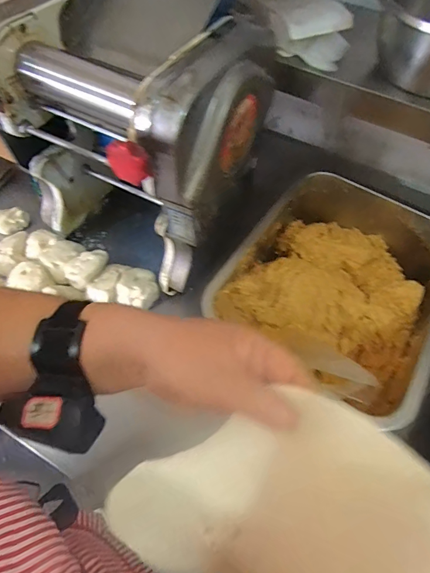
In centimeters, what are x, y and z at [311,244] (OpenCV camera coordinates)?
(14.8, -6.6, 58.6)

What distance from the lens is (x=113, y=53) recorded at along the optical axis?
1.549ft

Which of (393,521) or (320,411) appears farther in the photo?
(320,411)

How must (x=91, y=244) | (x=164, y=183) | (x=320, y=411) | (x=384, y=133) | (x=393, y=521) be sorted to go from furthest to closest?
(x=384, y=133)
(x=91, y=244)
(x=164, y=183)
(x=320, y=411)
(x=393, y=521)

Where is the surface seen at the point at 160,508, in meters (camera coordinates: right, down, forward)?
(-0.035, 0.143, 0.256)

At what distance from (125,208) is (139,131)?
0.400m

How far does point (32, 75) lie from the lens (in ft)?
1.391

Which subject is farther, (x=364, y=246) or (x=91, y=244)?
(x=91, y=244)

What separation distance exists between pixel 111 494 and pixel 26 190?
643 millimetres

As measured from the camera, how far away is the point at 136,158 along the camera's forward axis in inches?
13.38

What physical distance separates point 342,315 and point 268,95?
1.040 feet

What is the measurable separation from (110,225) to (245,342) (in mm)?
540

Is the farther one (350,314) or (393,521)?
(350,314)

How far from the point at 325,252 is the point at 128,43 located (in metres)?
0.401

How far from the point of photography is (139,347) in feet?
0.857

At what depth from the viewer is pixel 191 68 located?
0.364 m

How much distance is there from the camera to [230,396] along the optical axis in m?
0.237

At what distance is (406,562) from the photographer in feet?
0.552

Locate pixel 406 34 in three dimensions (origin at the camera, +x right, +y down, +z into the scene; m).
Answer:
(0.238, -0.314, 0.456)

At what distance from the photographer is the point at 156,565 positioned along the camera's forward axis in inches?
10.66

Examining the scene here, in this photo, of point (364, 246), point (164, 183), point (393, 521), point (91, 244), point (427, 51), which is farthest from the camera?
point (91, 244)

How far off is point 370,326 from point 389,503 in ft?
1.243

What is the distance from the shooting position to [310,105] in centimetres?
83.9
